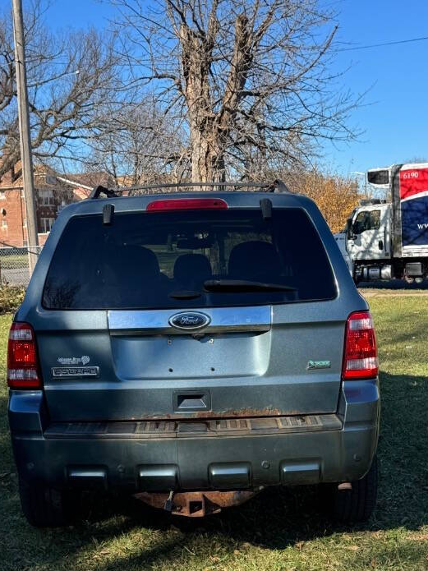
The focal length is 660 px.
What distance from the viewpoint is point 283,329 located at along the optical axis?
3046mm

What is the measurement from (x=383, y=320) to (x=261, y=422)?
9644mm

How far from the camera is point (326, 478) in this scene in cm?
305

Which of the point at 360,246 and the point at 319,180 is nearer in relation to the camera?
the point at 360,246

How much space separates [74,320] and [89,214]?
0.61 metres

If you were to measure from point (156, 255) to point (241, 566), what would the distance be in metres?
1.62

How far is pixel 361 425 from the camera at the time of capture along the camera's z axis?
3042 millimetres

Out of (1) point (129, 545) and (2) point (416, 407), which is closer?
(1) point (129, 545)

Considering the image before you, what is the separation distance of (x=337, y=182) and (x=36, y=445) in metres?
45.1

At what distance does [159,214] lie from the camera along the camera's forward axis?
11.0ft

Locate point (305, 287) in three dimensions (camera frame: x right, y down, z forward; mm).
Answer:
(435, 7, 3157)

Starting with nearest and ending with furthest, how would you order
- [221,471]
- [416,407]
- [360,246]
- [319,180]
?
[221,471], [416,407], [360,246], [319,180]

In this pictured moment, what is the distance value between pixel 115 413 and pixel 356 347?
1.16 metres

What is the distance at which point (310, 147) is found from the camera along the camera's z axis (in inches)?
542

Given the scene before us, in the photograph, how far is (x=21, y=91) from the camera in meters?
13.3

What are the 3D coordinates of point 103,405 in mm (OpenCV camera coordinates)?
(-511, 556, 3057)

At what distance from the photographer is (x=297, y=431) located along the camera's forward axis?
297 cm

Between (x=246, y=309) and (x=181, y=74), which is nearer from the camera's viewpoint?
(x=246, y=309)

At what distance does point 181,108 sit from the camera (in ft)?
45.3

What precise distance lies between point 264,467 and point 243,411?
10.4 inches

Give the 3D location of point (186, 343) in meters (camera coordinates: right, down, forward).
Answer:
(-0.13, 0.27, 3.05)

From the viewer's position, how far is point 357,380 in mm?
3099

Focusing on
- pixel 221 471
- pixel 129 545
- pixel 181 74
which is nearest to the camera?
pixel 221 471
